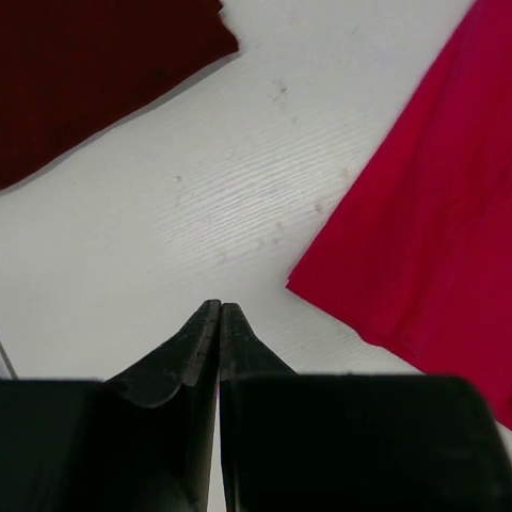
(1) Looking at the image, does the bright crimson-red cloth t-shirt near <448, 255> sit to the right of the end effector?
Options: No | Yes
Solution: Yes
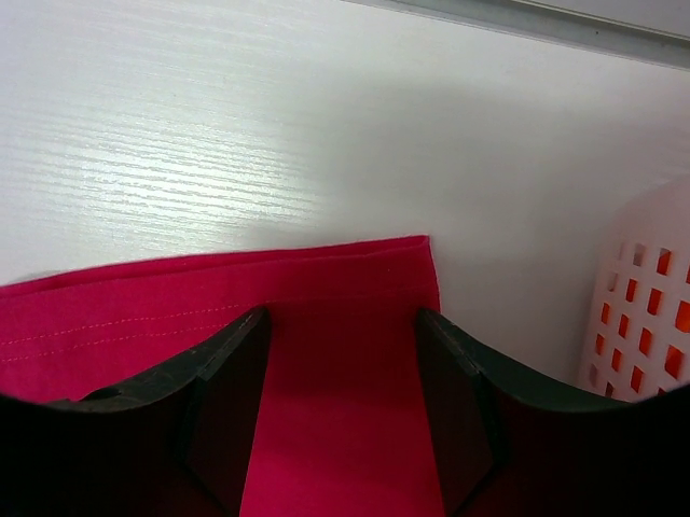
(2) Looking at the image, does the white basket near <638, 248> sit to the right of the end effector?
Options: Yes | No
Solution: Yes
